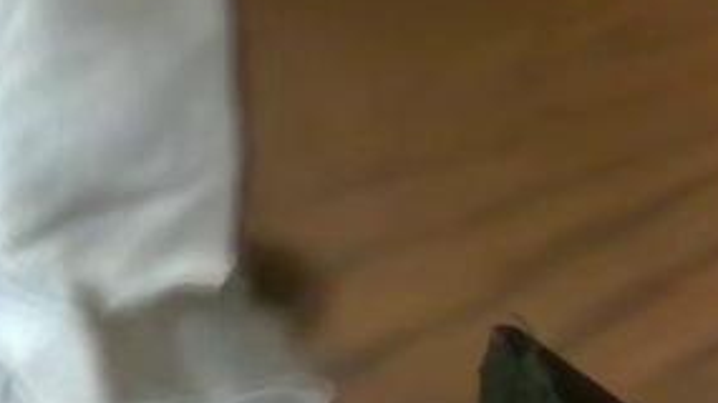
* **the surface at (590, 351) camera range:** 23.0 centimeters
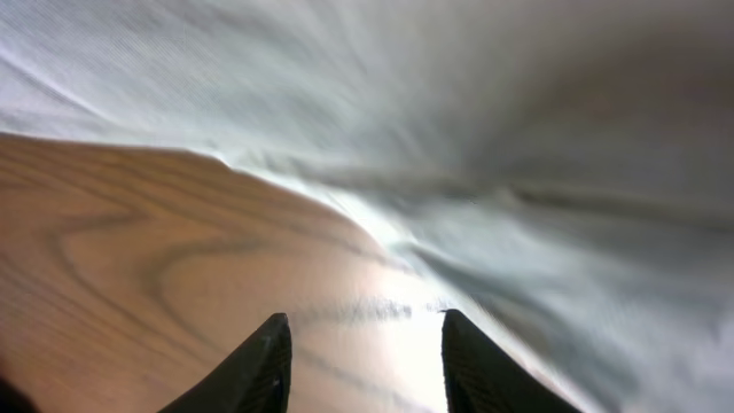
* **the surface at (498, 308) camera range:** 14.4 centimeters
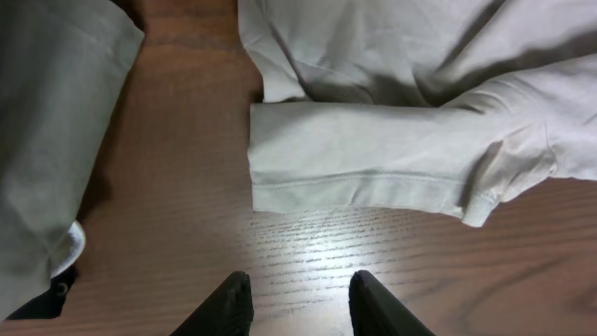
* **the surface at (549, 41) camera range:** 19.1 centimeters
